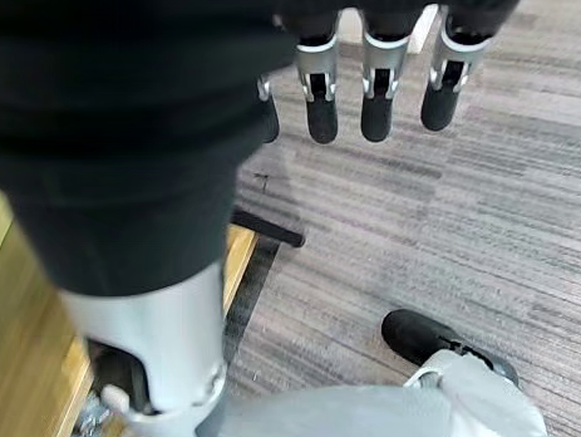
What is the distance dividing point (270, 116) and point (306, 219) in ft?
1.973

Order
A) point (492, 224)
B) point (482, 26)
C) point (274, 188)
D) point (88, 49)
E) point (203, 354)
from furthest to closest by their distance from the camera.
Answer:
point (274, 188) > point (492, 224) > point (482, 26) > point (203, 354) > point (88, 49)

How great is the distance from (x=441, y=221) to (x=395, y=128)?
172mm

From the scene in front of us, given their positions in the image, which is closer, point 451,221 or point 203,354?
point 203,354

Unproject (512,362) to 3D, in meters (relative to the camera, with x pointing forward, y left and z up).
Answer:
(0.507, -0.290, -0.187)

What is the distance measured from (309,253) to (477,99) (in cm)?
35.8

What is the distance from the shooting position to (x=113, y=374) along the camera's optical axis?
6.9 centimetres

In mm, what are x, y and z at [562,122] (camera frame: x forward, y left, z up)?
(546, -388, 137)

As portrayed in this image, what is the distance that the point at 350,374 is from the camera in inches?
22.94

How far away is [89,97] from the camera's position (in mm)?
45

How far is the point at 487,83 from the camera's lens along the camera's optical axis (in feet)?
1.968

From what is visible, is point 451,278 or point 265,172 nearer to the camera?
point 451,278

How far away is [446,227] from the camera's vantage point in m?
0.575

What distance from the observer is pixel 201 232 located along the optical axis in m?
0.061

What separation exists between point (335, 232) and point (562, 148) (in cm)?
34.6

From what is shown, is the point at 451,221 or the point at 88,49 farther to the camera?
the point at 451,221

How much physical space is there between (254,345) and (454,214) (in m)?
0.381

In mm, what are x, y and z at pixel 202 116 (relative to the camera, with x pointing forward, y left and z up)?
(52, 11, 13)

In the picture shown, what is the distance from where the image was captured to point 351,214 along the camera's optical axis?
2.090 feet

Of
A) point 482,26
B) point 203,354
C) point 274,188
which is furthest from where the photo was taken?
point 274,188

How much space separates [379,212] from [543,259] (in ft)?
0.760

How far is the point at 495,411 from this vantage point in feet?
0.821

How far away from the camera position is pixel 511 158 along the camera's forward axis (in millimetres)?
562
